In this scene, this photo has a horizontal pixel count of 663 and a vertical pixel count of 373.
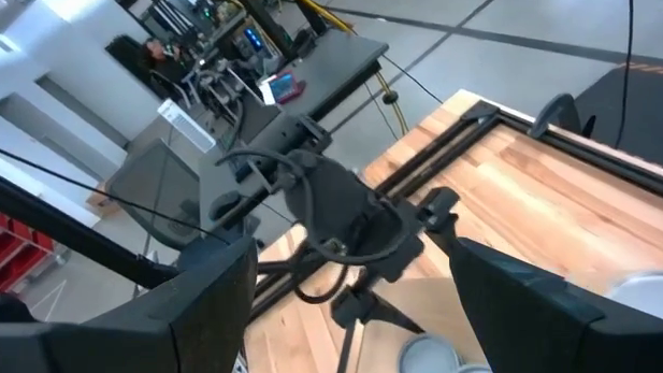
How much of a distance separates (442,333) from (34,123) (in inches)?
237.29

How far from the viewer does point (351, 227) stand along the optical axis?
0.30 meters

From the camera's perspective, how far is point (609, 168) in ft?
1.76

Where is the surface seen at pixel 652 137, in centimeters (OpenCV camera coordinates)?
(128.9, -19.8, 140.6)

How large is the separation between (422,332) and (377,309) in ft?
0.21

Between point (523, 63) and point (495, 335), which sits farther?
point (523, 63)

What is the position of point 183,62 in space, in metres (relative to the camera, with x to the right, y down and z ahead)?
(-1.872, -1.560, 4.356)

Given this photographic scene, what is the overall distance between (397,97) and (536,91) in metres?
1.05

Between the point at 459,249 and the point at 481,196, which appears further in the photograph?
the point at 481,196

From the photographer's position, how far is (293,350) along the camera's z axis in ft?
2.18

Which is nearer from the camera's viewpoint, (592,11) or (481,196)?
(481,196)

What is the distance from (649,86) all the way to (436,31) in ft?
5.95

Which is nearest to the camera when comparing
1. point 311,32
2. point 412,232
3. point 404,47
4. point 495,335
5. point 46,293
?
point 495,335

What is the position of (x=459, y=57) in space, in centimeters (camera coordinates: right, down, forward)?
(95.6, -96.4, 261.4)

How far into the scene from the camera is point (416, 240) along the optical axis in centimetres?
31.7

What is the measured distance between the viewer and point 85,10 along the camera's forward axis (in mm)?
4741

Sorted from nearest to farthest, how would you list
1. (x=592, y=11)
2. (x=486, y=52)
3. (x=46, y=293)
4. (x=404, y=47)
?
(x=592, y=11)
(x=486, y=52)
(x=404, y=47)
(x=46, y=293)

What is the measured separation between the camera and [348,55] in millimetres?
1089

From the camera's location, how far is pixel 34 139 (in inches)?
175.97

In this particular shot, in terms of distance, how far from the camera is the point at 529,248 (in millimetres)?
539

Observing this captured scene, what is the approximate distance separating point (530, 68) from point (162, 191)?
225.0cm

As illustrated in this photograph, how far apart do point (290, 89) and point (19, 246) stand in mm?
4998

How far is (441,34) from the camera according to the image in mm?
2989
